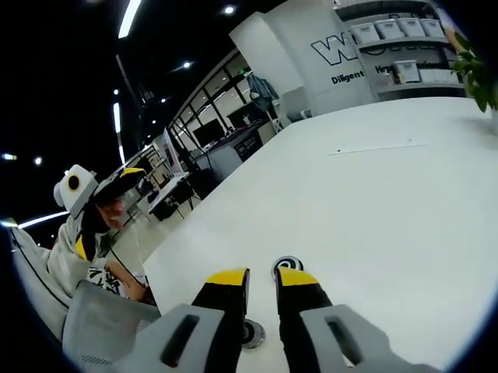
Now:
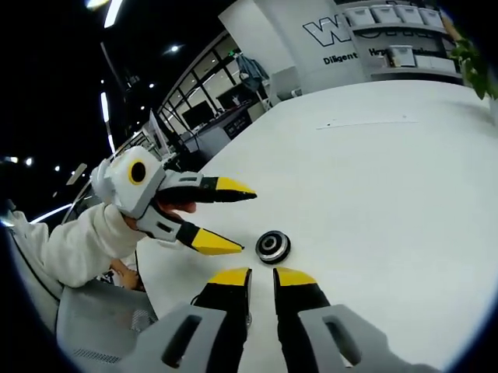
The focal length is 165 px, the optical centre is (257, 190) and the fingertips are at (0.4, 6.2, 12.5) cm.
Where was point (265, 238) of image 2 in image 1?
[280, 262]
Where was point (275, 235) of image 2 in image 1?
[289, 260]
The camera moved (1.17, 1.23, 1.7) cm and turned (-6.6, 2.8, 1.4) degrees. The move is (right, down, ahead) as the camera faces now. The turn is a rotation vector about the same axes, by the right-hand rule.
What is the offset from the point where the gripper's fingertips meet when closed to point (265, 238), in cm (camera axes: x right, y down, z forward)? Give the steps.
In image 1: (280, 262)
Lens distortion: small
Without the rotation = (280, 262) rotated by (6.6, -2.8, -1.4) degrees = (272, 240)
Shift in x = 272 - 265 = 7 px, too small to triangulate
Estimated depth ≈ 20.2 cm
Right of the camera = (x - centre x) · depth / focal length = (265 - 257) · 20.2 / 165 = 1.0 cm
Down from the camera = (y - centre y) · depth / focal length = (238 - 190) · 20.2 / 165 = 5.9 cm
Offset = (right, down, depth) - fingertips = (1.0, 5.9, 20.2) - (0.4, 6.2, 12.5) = (0.6, -0.3, 7.7) cm
Between the fingers? no
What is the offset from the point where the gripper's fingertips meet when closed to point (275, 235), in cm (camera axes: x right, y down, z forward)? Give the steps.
In image 1: (289, 260)
Lens distortion: small
Without the rotation = (289, 260) rotated by (6.6, -2.8, -1.4) degrees = (281, 237)
Shift in x = 281 - 275 = 6 px, too small to triangulate
Estimated depth ≈ 19.8 cm
Right of the camera ≈ 2.2 cm
Down from the camera ≈ 5.6 cm
Offset = (right, down, depth) - fingertips = (2.2, 5.6, 19.8) - (0.4, 6.2, 12.5) = (1.8, -0.6, 7.3) cm
Between the fingers? no
